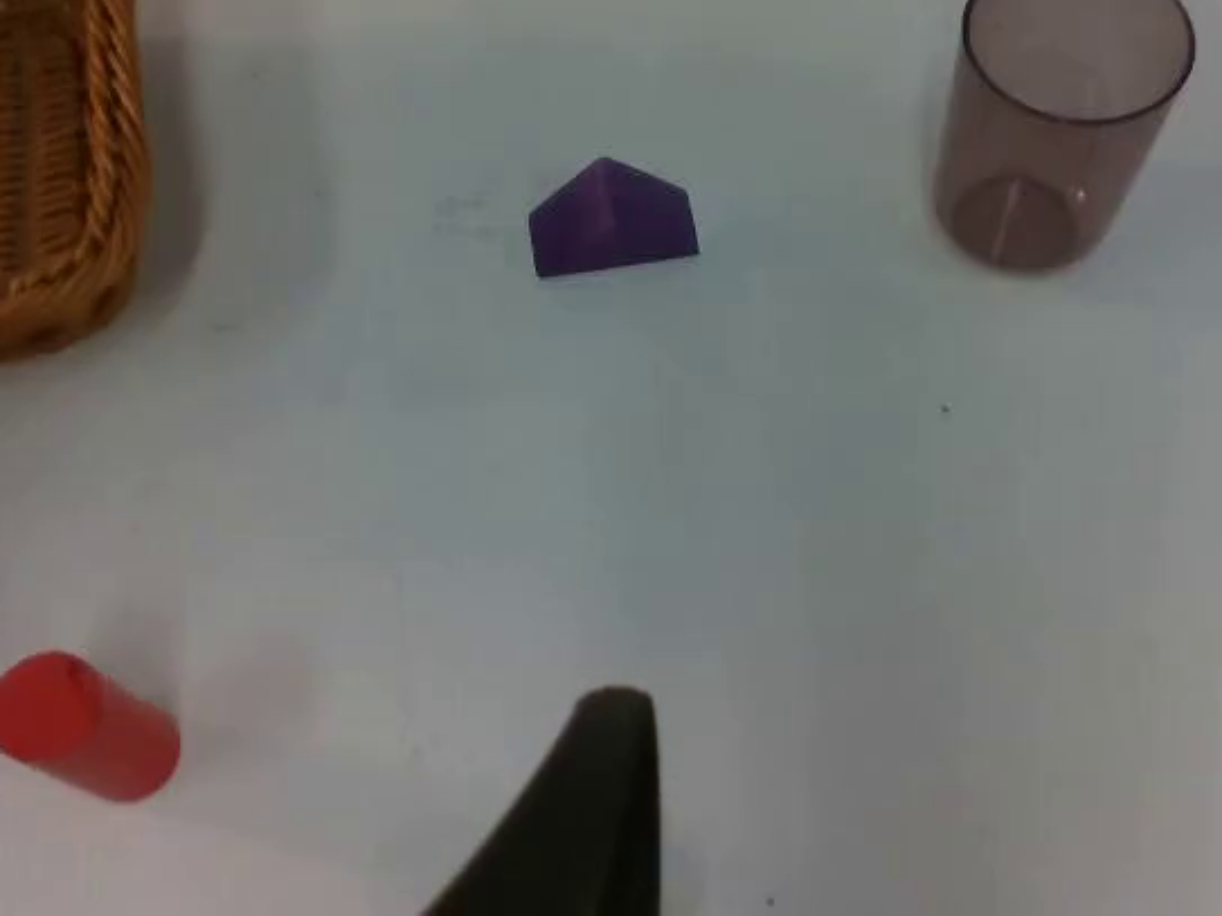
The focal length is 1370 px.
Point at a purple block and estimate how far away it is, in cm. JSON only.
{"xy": [611, 221], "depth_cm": 46.6}
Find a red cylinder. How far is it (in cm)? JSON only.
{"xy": [84, 728], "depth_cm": 35.8}
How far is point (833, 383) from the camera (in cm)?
46.9
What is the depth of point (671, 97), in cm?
52.5
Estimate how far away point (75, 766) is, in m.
0.363
